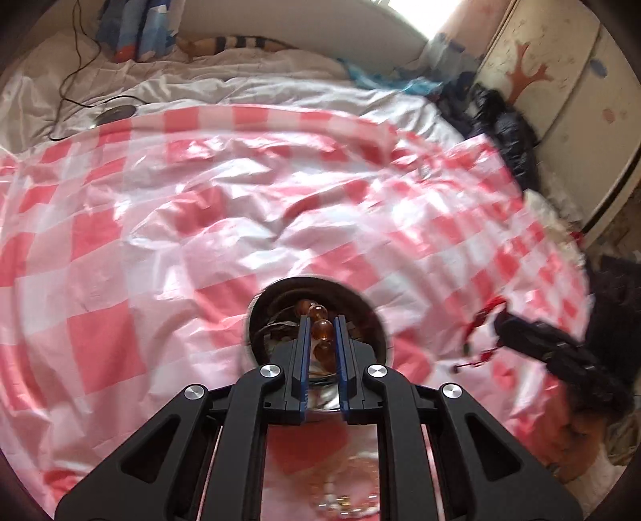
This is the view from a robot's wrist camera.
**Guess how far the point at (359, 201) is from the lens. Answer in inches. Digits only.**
13

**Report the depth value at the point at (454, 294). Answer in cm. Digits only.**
27

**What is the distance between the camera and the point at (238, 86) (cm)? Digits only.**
44

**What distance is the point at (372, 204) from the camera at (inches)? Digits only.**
13

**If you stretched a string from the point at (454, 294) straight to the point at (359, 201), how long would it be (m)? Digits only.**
0.18

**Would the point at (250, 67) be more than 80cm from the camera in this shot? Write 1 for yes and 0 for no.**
0

